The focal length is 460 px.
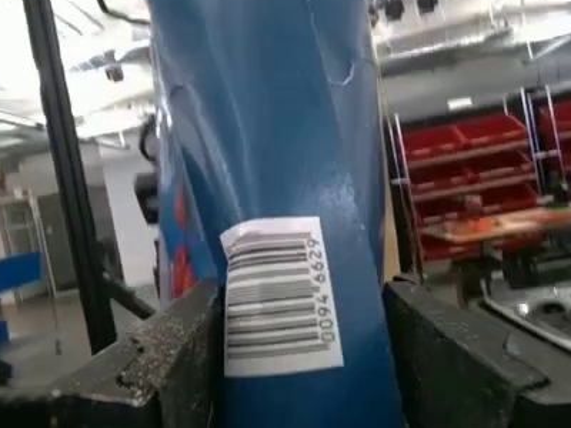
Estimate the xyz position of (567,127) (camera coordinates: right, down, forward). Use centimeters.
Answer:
(226.0, -69.6, 384.6)

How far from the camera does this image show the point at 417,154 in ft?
12.277

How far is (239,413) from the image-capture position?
87 millimetres

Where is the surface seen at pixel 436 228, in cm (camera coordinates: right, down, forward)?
(106.7, 10.7, 336.6)

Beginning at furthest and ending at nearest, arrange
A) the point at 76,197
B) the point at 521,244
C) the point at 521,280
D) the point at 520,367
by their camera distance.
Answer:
the point at 521,244
the point at 521,280
the point at 76,197
the point at 520,367

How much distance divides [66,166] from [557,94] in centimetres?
445.6

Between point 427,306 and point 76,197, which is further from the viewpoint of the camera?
point 76,197

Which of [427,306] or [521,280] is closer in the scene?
[427,306]

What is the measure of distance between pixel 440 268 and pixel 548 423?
12.200 ft

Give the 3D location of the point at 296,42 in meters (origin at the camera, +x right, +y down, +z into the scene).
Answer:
(0.002, -0.038, 0.102)

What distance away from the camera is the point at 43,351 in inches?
136.75

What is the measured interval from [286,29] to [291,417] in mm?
81

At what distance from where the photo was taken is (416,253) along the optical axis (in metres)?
3.598

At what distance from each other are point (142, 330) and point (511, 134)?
4.138m

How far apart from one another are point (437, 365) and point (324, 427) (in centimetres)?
2.4

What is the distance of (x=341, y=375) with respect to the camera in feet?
0.288

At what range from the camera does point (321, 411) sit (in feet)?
0.284

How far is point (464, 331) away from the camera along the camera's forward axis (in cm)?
7.6

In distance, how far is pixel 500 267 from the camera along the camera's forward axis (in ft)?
9.696

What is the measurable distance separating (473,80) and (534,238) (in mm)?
1819

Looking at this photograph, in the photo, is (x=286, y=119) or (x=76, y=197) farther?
(x=76, y=197)

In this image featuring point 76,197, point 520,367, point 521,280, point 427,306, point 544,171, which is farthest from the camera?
point 544,171

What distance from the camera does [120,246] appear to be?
4.389 m
